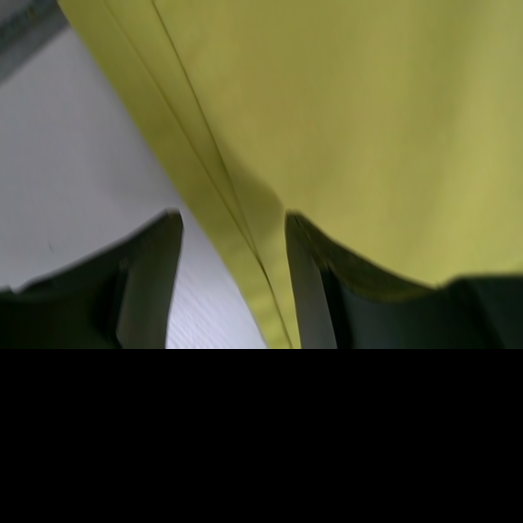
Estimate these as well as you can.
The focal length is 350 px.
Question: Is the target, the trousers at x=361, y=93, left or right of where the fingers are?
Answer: right

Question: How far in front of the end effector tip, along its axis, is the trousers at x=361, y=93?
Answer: 4.1 centimetres

